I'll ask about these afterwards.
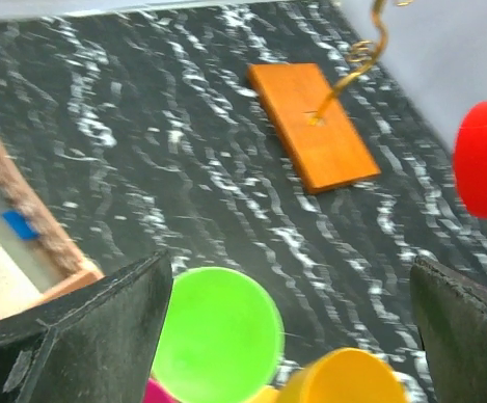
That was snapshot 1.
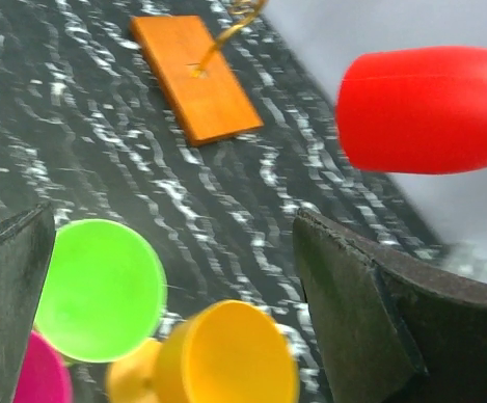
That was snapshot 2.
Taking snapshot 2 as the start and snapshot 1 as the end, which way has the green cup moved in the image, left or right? right
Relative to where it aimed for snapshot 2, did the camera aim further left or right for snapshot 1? left
